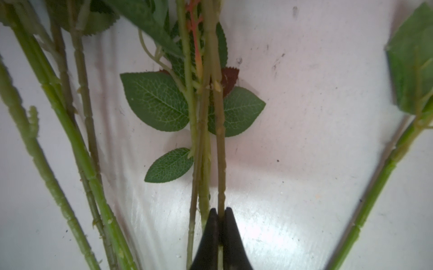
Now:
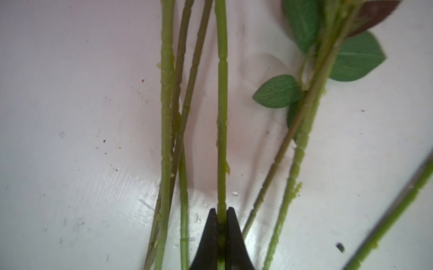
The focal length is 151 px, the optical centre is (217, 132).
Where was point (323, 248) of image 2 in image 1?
out of view
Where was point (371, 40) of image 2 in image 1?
[245, 93]
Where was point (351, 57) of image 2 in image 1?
[232, 113]
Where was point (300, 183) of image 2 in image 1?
hidden
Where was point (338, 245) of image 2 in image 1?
out of view
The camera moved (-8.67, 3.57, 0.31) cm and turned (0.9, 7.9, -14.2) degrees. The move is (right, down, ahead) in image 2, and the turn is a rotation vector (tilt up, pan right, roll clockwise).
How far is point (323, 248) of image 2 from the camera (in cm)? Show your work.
In image 1: out of view, so can't triangulate
Estimated depth ≈ 12.0 cm
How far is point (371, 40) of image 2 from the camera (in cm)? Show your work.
In image 1: (245, 93)
Lens distortion: small, but non-square pixels can throw off triangulation
Estimated depth ≈ 9.4 cm
